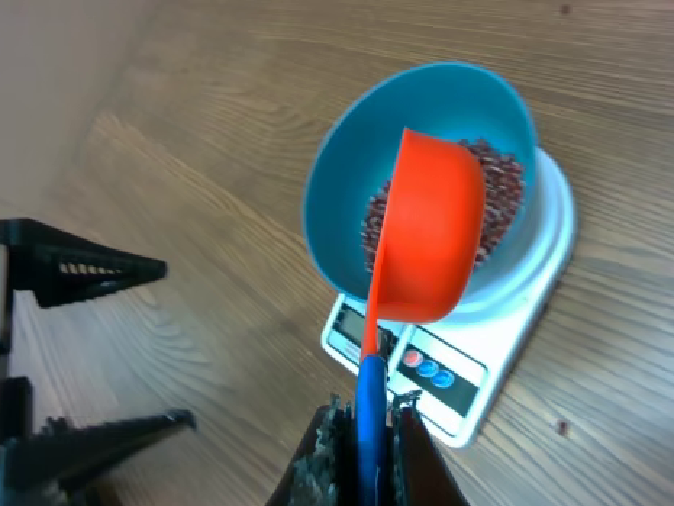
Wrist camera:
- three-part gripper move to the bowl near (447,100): right: 0.044 metres, up: 0.034 metres and forward: 0.280 metres
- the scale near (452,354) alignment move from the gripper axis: right: 0.049 metres and down: 0.131 metres
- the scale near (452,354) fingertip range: 0.249 metres
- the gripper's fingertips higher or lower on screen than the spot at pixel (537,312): lower
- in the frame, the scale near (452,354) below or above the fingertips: above
